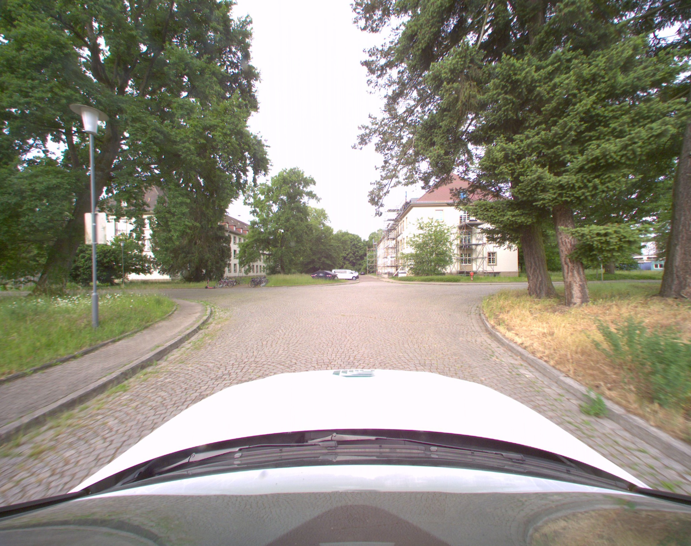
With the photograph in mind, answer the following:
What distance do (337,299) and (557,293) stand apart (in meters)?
9.30

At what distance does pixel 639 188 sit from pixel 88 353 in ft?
56.0

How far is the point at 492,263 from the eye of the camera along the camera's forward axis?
137ft

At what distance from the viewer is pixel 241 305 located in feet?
42.8

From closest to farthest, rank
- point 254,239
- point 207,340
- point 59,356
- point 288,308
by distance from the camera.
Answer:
point 59,356
point 207,340
point 288,308
point 254,239

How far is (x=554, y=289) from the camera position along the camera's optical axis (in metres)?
9.61

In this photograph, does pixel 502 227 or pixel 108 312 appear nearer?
pixel 108 312

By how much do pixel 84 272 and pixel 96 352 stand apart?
34556 mm

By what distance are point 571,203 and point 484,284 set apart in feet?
62.9

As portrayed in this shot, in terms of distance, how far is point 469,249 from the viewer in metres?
41.5

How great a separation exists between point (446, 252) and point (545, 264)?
25.9 meters

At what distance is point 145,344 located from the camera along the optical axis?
5793 millimetres

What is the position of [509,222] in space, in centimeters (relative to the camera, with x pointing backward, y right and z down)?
(-775, 476, -146)

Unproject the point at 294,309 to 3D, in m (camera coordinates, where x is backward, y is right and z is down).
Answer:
(-10.66, -2.32, 1.55)

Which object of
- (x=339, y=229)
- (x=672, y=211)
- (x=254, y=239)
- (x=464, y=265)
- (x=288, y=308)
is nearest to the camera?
(x=672, y=211)

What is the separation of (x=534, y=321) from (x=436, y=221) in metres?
31.8

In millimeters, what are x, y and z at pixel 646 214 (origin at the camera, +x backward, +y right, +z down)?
(-10917, 12492, -2388)

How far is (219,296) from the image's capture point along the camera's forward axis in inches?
743

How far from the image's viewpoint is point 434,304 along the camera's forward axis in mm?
11476

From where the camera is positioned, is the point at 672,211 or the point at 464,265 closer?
the point at 672,211

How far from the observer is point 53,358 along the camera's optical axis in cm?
449

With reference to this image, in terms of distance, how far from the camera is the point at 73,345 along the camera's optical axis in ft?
16.8

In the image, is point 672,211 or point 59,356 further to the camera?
point 672,211
